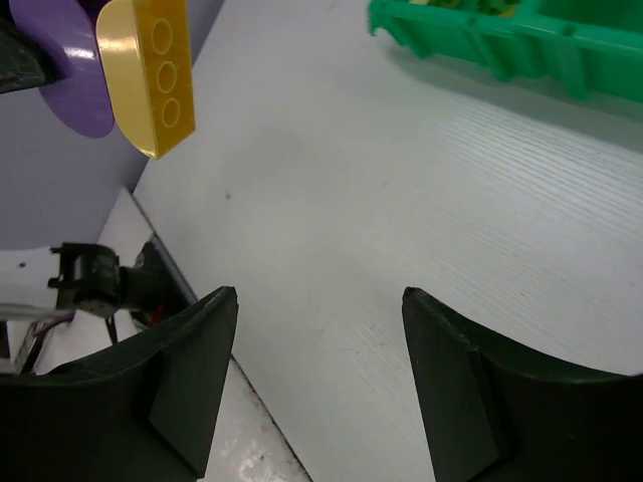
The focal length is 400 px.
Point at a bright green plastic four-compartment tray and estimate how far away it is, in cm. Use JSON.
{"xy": [581, 42], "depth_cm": 21.2}
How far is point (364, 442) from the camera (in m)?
0.335
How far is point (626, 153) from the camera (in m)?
0.257
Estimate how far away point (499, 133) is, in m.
0.316
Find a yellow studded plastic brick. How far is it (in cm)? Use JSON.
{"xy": [142, 34], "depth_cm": 13.8}
